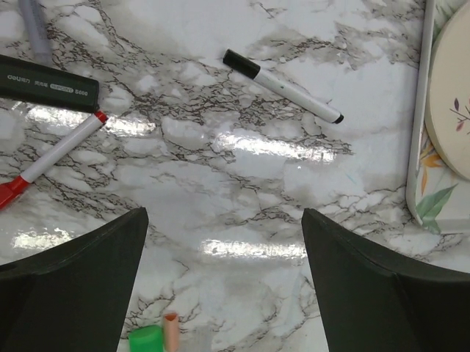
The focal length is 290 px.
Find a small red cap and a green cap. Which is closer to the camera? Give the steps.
Small red cap: at (10, 190), depth: about 19.7 cm
Green cap: at (145, 339), depth: about 23.6 cm
Depths: 19.7 < 23.6
Closer: small red cap
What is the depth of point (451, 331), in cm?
5.2
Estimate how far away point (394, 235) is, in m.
0.313
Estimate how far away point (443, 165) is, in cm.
31.5
